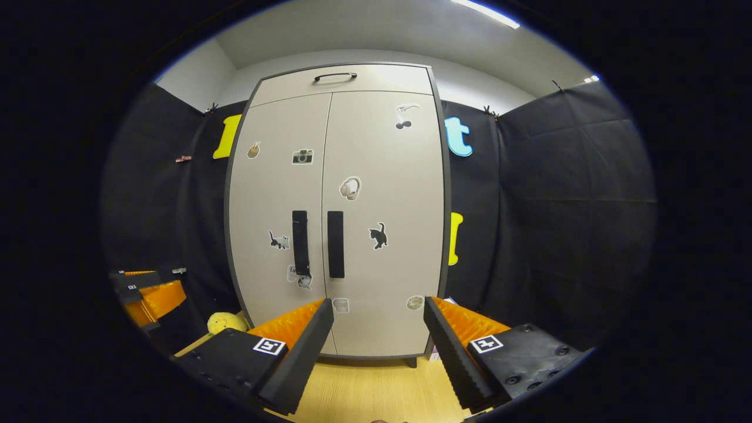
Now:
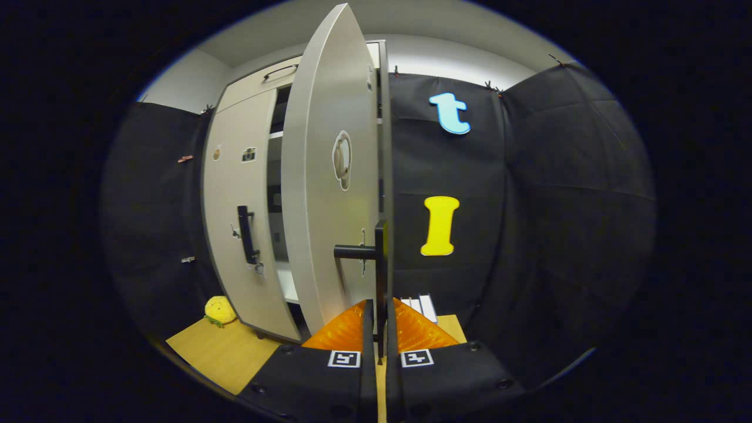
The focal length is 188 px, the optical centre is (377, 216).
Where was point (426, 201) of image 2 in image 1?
hidden
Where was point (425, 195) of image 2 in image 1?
hidden
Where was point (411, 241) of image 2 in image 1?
hidden
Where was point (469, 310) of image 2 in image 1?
hidden
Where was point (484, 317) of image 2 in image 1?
hidden
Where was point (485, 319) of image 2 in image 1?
hidden
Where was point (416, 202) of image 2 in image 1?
hidden
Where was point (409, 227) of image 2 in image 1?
hidden
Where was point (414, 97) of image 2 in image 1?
hidden
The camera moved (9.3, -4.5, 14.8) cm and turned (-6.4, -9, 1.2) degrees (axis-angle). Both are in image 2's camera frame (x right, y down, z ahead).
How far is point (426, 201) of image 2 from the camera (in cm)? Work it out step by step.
Match in image 1: hidden, so can't triangulate
Depth by eye ≈ 67.5 cm
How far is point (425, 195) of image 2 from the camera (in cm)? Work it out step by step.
Match in image 1: hidden, so can't triangulate
Depth by eye ≈ 67.2 cm
